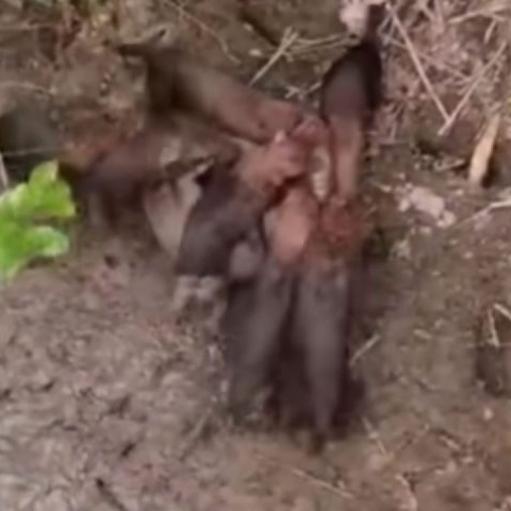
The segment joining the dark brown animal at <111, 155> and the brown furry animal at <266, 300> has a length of 0.47 m.
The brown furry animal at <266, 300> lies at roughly 4.53 m from the camera.
